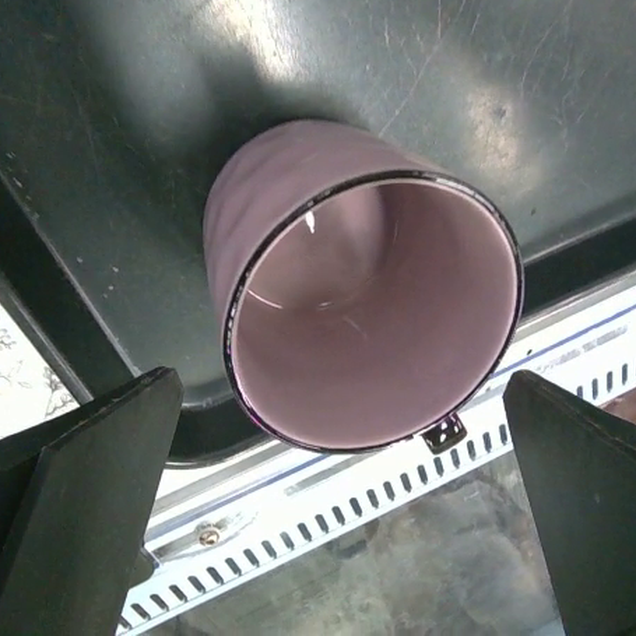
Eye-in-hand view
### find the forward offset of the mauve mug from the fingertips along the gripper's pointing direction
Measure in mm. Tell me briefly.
About 77 millimeters, forward only.

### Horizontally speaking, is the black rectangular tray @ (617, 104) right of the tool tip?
yes

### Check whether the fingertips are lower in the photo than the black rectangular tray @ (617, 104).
Yes.

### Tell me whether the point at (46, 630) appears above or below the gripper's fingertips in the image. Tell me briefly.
The point at (46, 630) appears below the gripper's fingertips in the image.

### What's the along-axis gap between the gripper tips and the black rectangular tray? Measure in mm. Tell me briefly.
Approximately 144 millimeters.

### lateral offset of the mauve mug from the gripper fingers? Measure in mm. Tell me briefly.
9 millimeters to the right or so.

